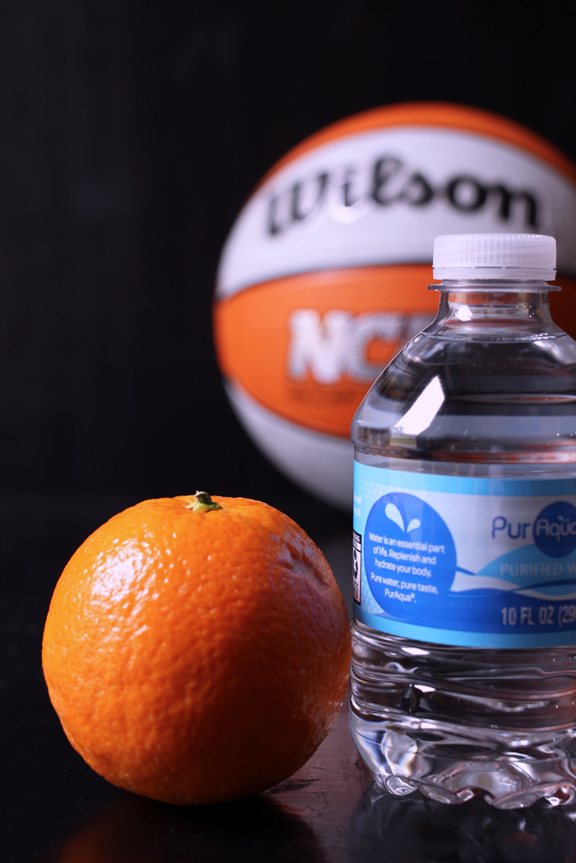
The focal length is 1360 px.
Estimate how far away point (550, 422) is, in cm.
34.9
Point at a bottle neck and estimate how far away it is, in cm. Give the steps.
Pixel: (493, 311)
Edge pixels: (438, 311), (548, 312)
Size in pixels = sqrt((548 - 438)**2 + (312 - 311)**2) = 110 px
Physical size ~ 3.0 cm
Distance from the camera = focal length * physical size / size in pixels = 1360 * 3.0 / 110 = 37.1 cm
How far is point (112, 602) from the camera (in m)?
0.30
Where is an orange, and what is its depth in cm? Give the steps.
Pixel: (197, 648)
Edge pixels: (138, 793), (255, 500)
Size in pixels = sqrt((255 - 138)**2 + (793 - 500)**2) = 315 px
Physical size ~ 6.9 cm
Distance from the camera = focal length * physical size / size in pixels = 1360 * 6.9 / 315 = 29.8 cm
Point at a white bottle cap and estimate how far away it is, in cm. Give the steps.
Pixel: (494, 256)
Edge pixels: (434, 256), (555, 257)
Size in pixels = sqrt((555 - 434)**2 + (257 - 256)**2) = 121 px
Physical size ~ 2.9 cm
Distance from the camera = focal length * physical size / size in pixels = 1360 * 2.9 / 121 = 32.6 cm
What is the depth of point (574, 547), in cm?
31.1
